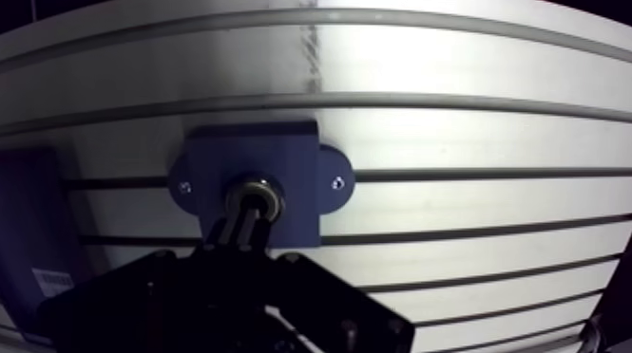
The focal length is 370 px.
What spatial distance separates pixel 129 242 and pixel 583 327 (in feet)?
1.65

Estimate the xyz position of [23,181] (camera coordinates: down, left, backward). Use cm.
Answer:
(0.2, 23.1, -21.9)

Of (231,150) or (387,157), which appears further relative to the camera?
(387,157)

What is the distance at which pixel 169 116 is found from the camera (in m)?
0.21

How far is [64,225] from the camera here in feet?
0.77

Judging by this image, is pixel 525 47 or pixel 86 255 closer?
pixel 525 47

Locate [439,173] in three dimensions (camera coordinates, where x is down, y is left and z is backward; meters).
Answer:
(-0.003, -0.084, -0.238)

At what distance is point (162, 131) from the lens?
8.48 inches

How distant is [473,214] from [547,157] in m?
0.07

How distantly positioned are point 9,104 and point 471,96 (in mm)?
329

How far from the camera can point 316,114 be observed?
21.4 cm

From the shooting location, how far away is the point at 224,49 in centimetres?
19.5

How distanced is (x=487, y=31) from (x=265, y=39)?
0.445ft

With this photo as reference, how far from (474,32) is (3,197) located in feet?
1.24

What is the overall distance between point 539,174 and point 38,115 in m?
0.37

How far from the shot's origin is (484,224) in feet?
0.83

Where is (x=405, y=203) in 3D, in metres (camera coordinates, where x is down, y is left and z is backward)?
(0.018, -0.061, -0.243)

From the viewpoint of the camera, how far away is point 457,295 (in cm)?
28.6

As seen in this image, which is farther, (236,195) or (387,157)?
(387,157)

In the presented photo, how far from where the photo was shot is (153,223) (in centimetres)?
24.5

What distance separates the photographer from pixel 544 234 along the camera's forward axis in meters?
0.26
